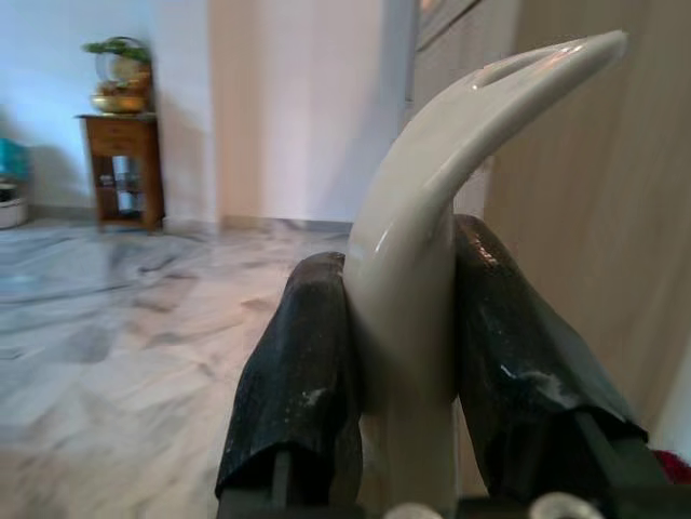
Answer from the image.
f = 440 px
### Ranking the surface at (667, 167) and the dustpan handle @ (432, 216) by distance from the camera, which comes out farther?
The surface at (667, 167).

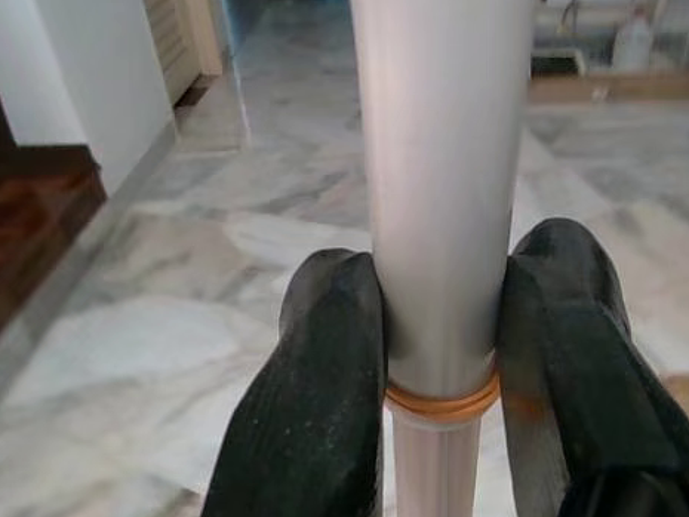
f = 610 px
### Ranking the surface at (421, 514) and the surface at (248, 288) by distance from the camera, which comes out farther?
The surface at (248, 288).

